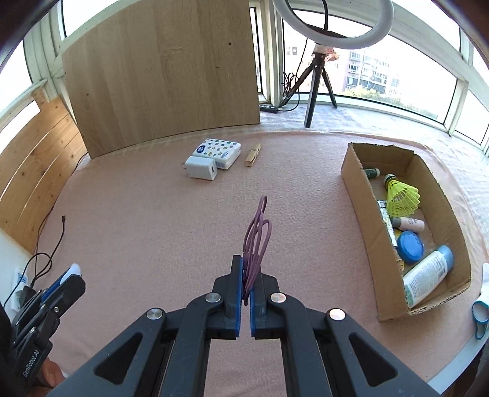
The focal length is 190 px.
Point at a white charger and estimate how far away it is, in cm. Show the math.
Position in the image: (201, 168)
Edge pixels: (184, 165), (217, 170)
Size in the image = sqrt((217 - 184)^2 + (170 - 165)^2) = 33 px
Physical size ≈ 5.6 cm
Depth = focal length * physical size / size in the image = 190 * 5.6 / 33 = 32.2 cm
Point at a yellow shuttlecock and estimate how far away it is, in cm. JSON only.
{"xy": [400, 195], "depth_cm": 20.9}
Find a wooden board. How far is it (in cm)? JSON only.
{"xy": [161, 76], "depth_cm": 32.2}
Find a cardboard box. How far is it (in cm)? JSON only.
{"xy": [357, 198], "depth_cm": 23.7}
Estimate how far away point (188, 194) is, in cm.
30.2
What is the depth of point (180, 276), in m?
0.221
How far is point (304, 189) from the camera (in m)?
0.284
